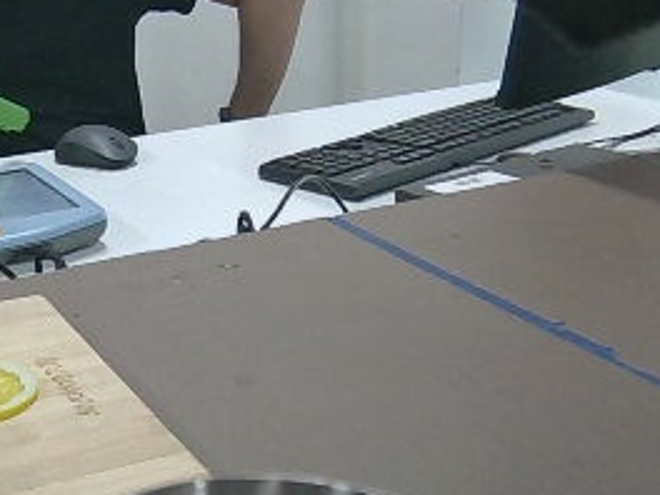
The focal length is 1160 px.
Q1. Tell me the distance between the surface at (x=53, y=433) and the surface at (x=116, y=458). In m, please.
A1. 0.037 metres.

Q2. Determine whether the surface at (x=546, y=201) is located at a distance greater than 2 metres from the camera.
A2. No.

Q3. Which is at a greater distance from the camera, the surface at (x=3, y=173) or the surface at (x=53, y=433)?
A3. The surface at (x=3, y=173).

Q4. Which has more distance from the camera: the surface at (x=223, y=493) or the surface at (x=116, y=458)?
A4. The surface at (x=116, y=458).

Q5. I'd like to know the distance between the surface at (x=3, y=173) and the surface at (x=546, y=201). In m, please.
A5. 0.595 metres.

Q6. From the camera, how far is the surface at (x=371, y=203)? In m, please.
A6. 1.202 metres.

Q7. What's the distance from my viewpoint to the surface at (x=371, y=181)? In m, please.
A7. 1.222 metres.

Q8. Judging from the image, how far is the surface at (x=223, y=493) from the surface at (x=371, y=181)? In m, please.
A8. 0.995 metres.

